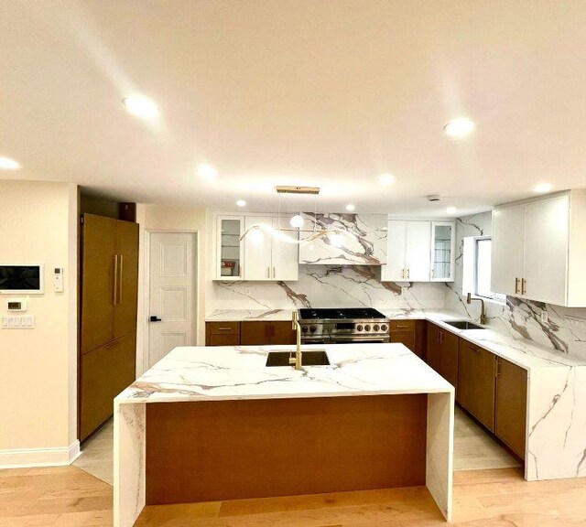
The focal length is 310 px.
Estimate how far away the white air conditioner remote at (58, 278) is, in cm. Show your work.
Opposite edges: (58, 267), (59, 293)
True size: about 20.7 cm
Size in pixels = sqrt((59 - 58)^2 + (293 - 267)^2) = 26 px
Depth = focal length * true size / size in pixels = 310 * 20.7 / 26 = 246.8 cm
